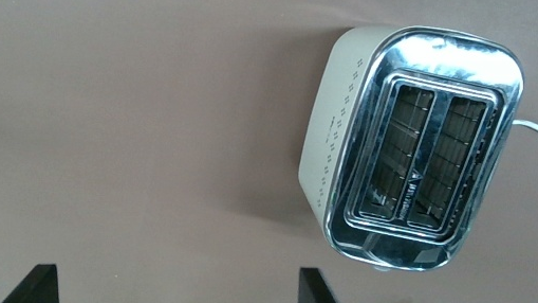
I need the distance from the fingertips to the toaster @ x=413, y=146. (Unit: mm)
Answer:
328 mm.
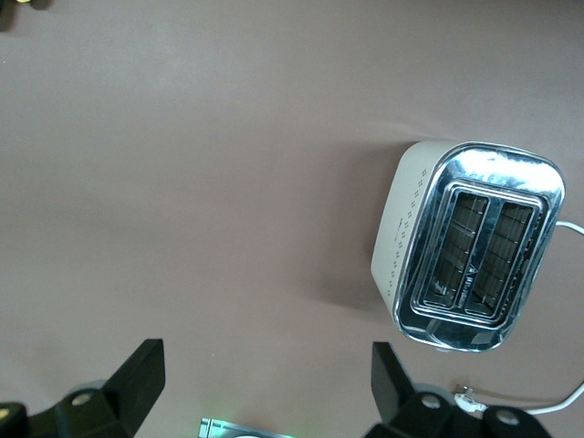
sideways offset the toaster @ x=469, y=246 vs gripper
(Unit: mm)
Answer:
Right 216 mm.
